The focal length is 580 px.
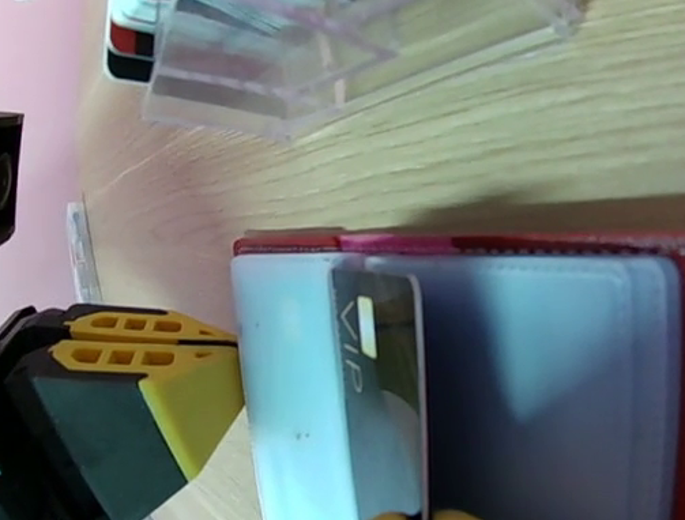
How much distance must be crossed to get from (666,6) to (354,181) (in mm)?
80

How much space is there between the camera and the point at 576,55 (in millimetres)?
79

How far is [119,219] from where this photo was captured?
36.5cm

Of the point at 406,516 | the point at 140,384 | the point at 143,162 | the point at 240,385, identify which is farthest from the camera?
the point at 143,162

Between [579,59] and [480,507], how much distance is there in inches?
2.92

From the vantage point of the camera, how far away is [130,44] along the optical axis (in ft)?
0.317

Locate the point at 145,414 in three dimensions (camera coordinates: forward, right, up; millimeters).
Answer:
(149, -56, -43)

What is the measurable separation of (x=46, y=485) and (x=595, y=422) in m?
0.166

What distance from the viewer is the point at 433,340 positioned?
0.304ft

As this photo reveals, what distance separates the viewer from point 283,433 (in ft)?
0.468

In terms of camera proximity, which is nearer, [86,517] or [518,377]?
[518,377]

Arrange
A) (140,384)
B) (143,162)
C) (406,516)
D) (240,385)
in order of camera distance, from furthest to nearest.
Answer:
1. (143,162)
2. (240,385)
3. (140,384)
4. (406,516)

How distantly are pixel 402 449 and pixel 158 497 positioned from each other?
0.098 m

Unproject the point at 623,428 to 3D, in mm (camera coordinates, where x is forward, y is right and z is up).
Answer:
(65, 36, -22)

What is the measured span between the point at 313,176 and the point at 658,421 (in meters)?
0.105

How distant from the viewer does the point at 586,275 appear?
68mm

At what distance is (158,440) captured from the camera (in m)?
0.152

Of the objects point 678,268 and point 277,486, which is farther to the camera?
point 277,486

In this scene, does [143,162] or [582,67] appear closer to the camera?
[582,67]

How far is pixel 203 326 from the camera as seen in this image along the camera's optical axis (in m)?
0.186

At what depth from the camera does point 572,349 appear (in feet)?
0.232

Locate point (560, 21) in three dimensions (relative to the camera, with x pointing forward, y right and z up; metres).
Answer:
(0.075, 0.031, 0.035)

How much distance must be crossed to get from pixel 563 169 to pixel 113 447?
0.140 metres
